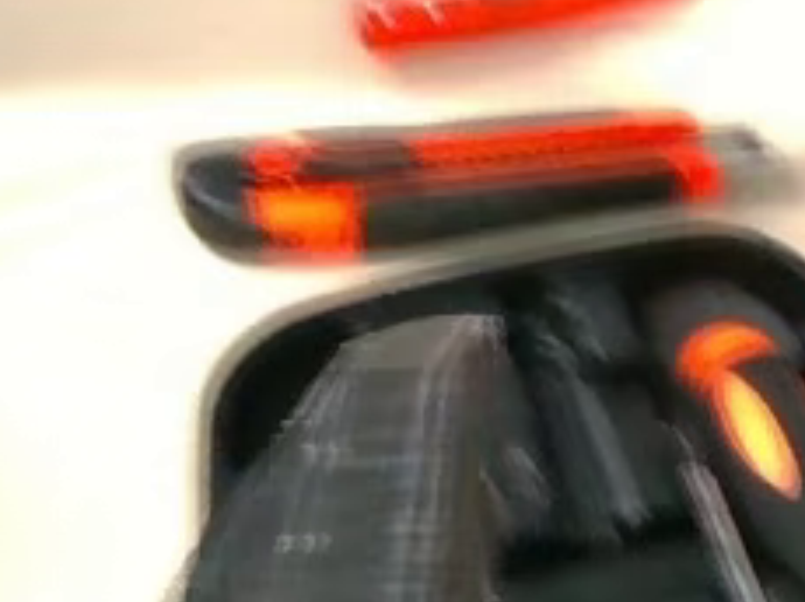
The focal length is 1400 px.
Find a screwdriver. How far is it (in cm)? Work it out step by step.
Pixel: (306, 194)
Edge pixels: (184, 205), (774, 162)
Span in pixels = √((774 − 184)² + (205 − 162)²) = 592 px
Physical span ≈ 13.8 cm
Distance from the camera = focal length × physical span / span in pixels = 1400 × 13.8 / 592 = 32.6 cm
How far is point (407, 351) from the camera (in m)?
0.093
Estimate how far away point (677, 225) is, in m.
0.321
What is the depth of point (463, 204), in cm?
31.1
